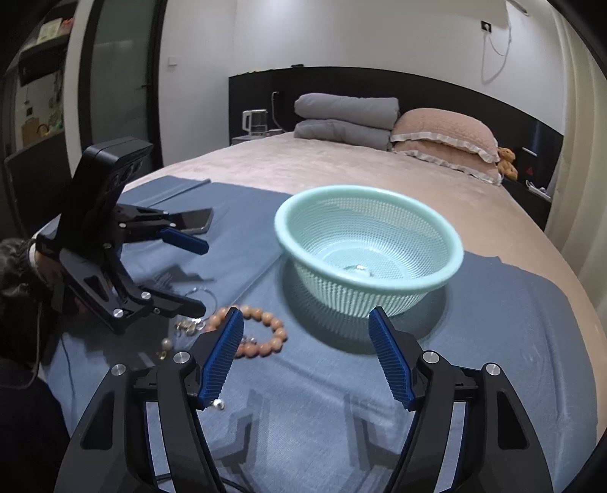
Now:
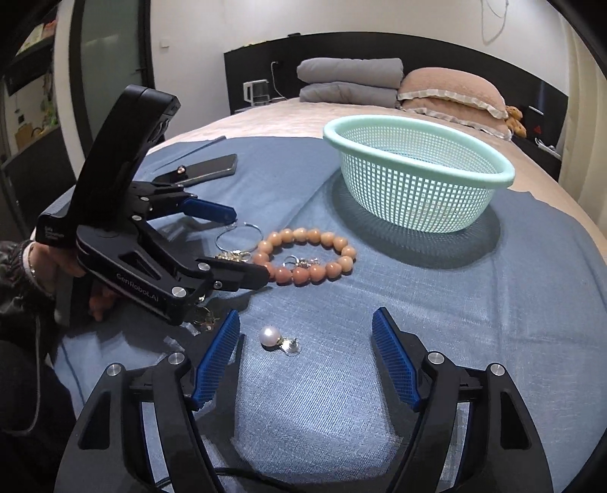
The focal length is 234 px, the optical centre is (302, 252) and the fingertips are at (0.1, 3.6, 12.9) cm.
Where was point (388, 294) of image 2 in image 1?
[305, 375]
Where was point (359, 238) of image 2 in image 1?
[295, 318]
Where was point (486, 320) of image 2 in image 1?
[390, 406]
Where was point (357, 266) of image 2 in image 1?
[287, 345]
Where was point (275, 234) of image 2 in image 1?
[225, 310]
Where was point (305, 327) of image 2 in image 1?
[232, 393]
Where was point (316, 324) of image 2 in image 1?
[240, 392]
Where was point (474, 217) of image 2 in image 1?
[409, 306]
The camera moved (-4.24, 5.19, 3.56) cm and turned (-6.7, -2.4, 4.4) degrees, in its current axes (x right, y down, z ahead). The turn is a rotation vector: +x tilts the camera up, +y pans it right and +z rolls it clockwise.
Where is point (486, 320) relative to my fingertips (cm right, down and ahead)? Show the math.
Same point in image 1: (390, 406)
Lens distortion: too large to triangulate
Depth by eye ≈ 12.2 cm
Right of the camera ≈ 13.0 cm
Down from the camera ≈ 4.8 cm
Offset = (right, down, depth) - fingertips = (13.0, 4.8, 12.2) - (0.1, 3.6, 12.9) = (12.9, 1.2, -0.7) cm
Would the fingertips close on that exact spot? no
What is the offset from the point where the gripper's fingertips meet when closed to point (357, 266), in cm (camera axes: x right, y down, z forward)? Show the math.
Same point in image 1: (287, 345)
Lens distortion: small
Corrected for the turn = (287, 345) rotated by (6.7, 2.4, -4.4) degrees = (303, 315)
Parallax in x = 303 - 357 = -54 px
Pixels from centre = 303 - 302 = 1 px
Depth = (focal length * move right - pixels from centre * move ahead) / parallax = (234 * (-4.24) - 1 * 3.56) / (-54) = (-992.16 - 3.56) / (-54) = -995.72 / (-54) = 18.4 cm
Right of the camera = (x - centre x) * depth / focal length = (357 - 302) * 18.4 / 234 = 4.3 cm
Down from the camera = (y - centre y) * depth / focal length = (266 - 252) * 18.4 / 234 = 1.1 cm
Offset = (right, down, depth) - fingertips = (4.3, 1.1, 18.4) - (0.1, 3.6, 12.9) = (4.2, -2.5, 5.5) cm
Would the fingertips close on that exact spot? no
